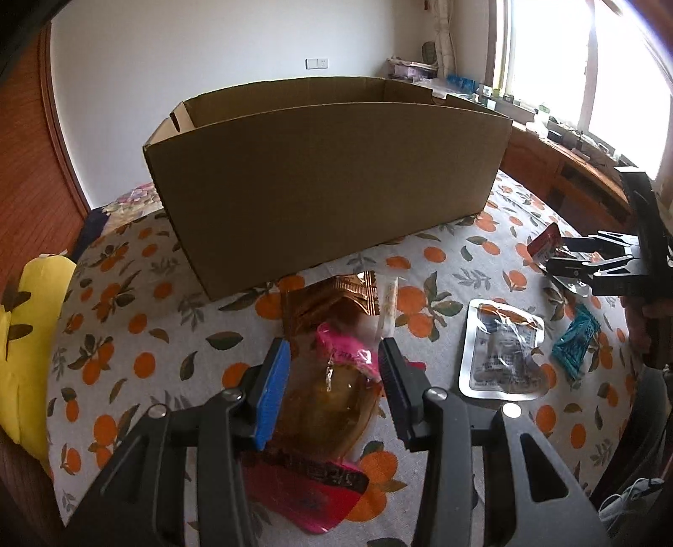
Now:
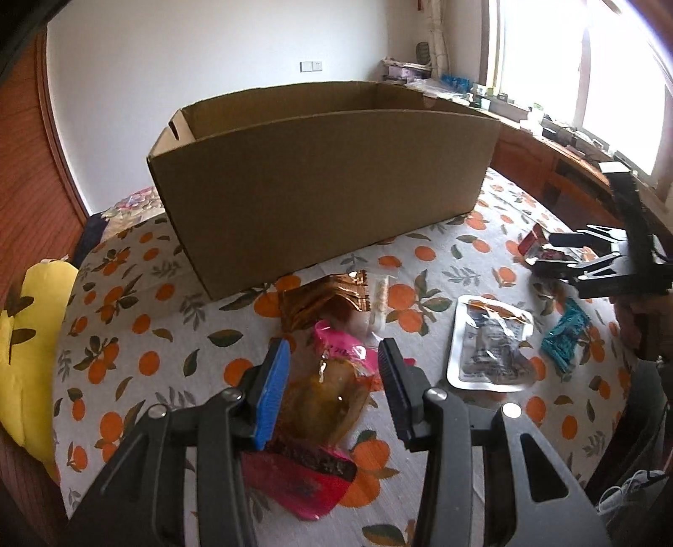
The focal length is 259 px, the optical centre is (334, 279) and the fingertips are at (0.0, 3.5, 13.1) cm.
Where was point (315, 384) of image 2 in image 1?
[321, 392]
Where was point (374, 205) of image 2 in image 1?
[383, 202]
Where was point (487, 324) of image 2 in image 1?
[500, 330]
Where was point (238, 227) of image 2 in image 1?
[239, 222]
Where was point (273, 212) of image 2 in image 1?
[276, 207]
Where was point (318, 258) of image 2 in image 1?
[323, 257]
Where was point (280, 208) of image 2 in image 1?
[284, 203]
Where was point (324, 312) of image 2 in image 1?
[330, 315]
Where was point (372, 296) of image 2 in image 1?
[381, 299]
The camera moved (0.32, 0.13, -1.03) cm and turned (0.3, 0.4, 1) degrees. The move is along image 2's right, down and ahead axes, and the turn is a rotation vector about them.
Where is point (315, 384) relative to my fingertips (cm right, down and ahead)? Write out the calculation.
Same point in image 1: (321, 392)
Lens distortion: too large to triangulate
Estimated depth ≈ 11.5 cm
Right of the camera ≈ -0.9 cm
Down from the camera ≈ 5.0 cm
From the fingertips = (right, down, depth) − fingertips = (-0.9, 5.0, 11.5) − (0.0, 3.5, 13.1) = (-0.9, 1.5, -1.6) cm
Would closing now pinch that exact spot? maybe
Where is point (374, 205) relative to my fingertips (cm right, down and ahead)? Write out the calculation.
Same point in image 1: (383, 202)
Lens distortion: small
Corrected for the turn = (383, 202) rotated by (-0.3, -0.4, -1) degrees = (380, 203)
Parallax in x = 380 − 374 = 6 px, too small to triangulate
Estimated depth ≈ 19.4 cm
Right of the camera ≈ 3.1 cm
Down from the camera ≈ -5.8 cm
From the fingertips = (right, down, depth) − fingertips = (3.1, -5.8, 19.4) − (0.0, 3.5, 13.1) = (3.1, -9.3, 6.3) cm
Would closing now pinch that exact spot? no
